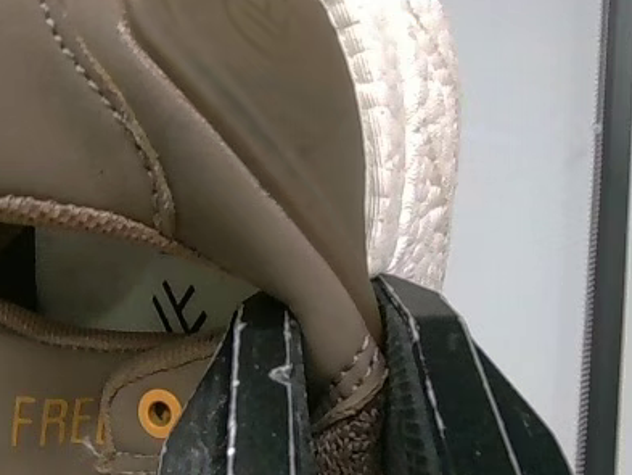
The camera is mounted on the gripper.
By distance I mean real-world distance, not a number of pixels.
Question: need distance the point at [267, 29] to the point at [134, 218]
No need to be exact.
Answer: 1 inch

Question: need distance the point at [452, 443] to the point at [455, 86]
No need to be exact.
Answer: 3 inches

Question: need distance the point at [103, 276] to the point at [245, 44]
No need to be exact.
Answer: 2 inches

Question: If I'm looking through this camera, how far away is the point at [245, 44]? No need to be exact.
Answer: 3 inches

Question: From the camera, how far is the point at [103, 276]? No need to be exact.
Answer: 4 inches

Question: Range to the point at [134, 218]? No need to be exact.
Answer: 3 inches

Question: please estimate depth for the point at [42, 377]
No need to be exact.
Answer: 4 inches

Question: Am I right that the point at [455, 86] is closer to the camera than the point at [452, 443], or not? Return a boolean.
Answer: false

